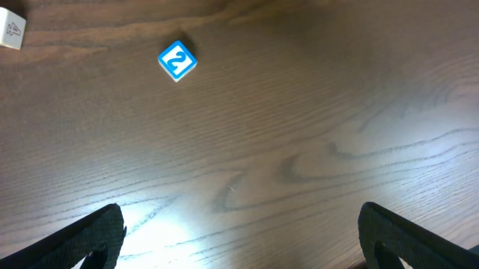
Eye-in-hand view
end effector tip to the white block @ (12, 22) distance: 27.9 cm.
